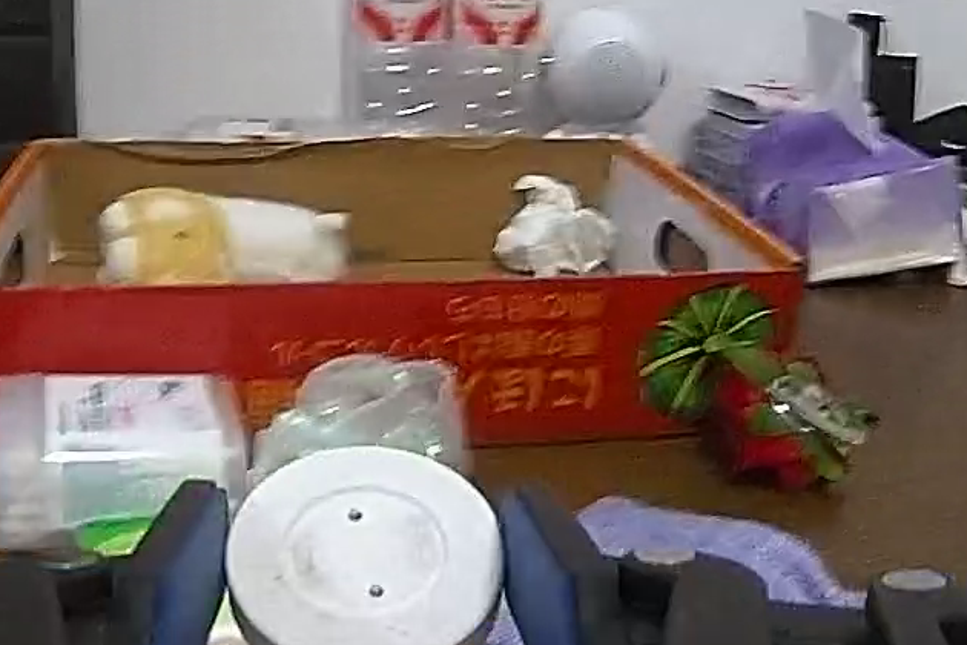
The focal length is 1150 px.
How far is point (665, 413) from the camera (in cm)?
44.8
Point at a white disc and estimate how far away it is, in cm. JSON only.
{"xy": [363, 565], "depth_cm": 13.6}
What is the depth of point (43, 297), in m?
0.390
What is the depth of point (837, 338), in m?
0.552
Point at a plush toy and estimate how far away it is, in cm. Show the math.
Position in the image: (158, 232)
Edge pixels: (100, 235), (347, 235)
Size in pixels = 347 − 100 = 247 px
Actual size ≈ 12.1 cm
Distance = focal length × actual size ÷ size in pixels = 1150 × 12.1 ÷ 247 = 56.3 cm
